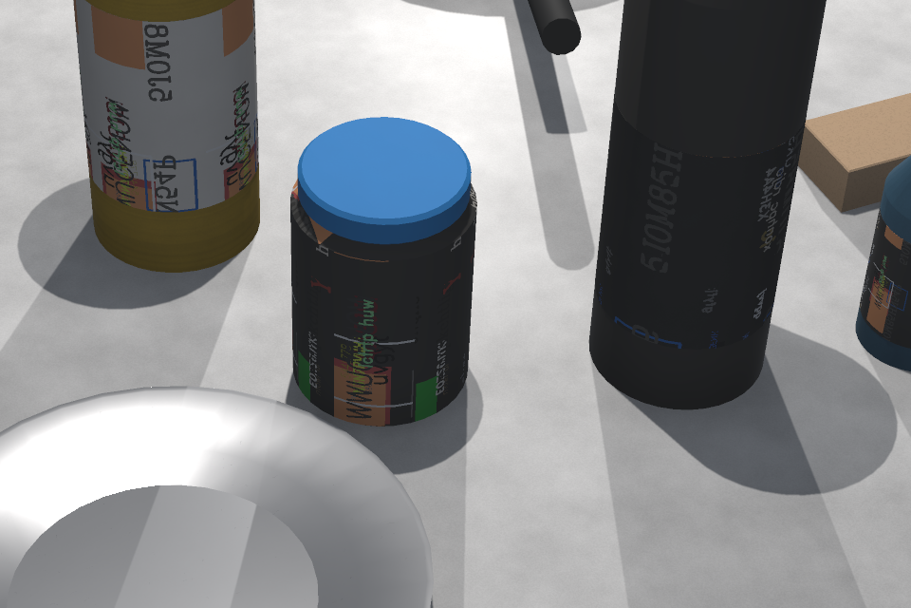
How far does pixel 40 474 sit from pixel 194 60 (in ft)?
0.690

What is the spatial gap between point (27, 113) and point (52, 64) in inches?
1.92

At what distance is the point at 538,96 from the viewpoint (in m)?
1.281

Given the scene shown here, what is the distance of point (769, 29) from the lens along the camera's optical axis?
3.103 ft

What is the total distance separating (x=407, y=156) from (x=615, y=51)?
0.327 m

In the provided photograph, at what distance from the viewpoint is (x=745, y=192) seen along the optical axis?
1.004 meters

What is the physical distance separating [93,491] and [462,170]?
0.225 metres

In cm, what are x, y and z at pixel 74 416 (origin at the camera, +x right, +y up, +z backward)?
(-17.8, -5.3, -104.6)

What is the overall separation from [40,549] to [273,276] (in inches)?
8.55

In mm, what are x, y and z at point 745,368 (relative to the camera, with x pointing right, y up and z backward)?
(141, -31, -1087)

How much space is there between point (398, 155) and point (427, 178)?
0.84 inches

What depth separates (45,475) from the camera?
1025mm

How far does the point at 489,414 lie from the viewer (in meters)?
1.082

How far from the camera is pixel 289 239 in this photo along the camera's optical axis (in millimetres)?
1176

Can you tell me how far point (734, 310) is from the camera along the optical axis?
3.451ft

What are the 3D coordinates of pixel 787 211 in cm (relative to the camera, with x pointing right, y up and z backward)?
(15.4, 4.3, -103.9)

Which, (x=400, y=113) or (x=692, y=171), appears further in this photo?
(x=400, y=113)

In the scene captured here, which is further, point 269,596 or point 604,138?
point 604,138

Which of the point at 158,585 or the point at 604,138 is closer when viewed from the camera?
the point at 158,585

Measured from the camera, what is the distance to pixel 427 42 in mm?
1317

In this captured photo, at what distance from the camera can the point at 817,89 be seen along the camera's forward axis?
1296 millimetres
